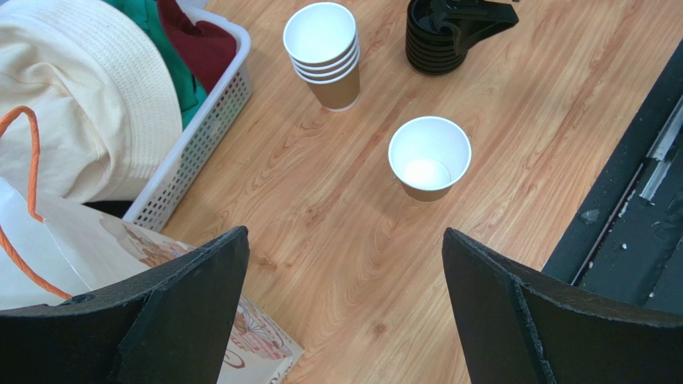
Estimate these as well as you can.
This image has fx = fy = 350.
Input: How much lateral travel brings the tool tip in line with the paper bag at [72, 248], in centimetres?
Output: About 17.6 centimetres left.
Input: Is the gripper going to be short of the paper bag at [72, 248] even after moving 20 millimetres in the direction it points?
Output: yes
